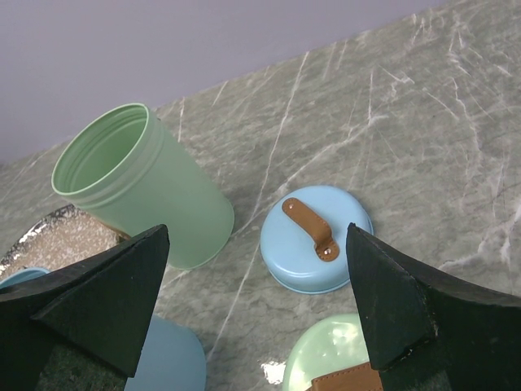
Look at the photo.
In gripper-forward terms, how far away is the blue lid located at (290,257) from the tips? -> around 6.3cm
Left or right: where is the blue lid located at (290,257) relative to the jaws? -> right
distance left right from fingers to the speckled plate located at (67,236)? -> left by 29.7cm
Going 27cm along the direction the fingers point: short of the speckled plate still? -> no
